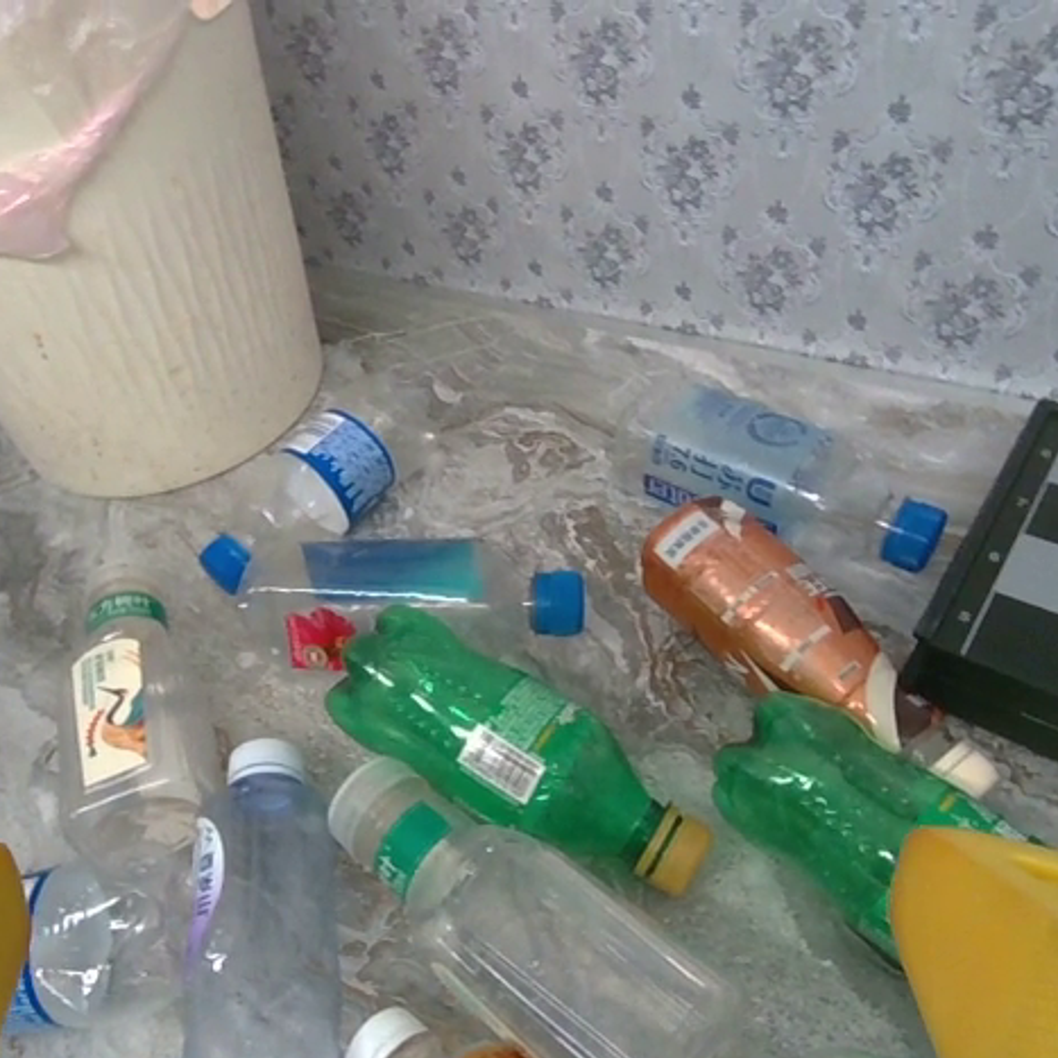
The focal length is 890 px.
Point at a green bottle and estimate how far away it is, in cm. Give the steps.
Pixel: (508, 748)
Edge pixels: (348, 648), (696, 868)
Apparent size = sqrt((696 - 348)^2 + (868 - 648)^2) = 412 px
Physical size: about 16.0 cm
Depth = focal length * physical size / apparent size = 890 * 16.0 / 412 = 34.6 cm
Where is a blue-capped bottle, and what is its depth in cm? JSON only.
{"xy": [689, 442], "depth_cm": 44.5}
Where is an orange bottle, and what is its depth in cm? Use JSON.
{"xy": [721, 572], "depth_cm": 38.0}
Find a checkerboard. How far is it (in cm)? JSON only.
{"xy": [1043, 635], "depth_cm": 35.5}
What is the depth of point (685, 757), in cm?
38.6
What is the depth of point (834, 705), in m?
0.35
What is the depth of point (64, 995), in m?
0.31
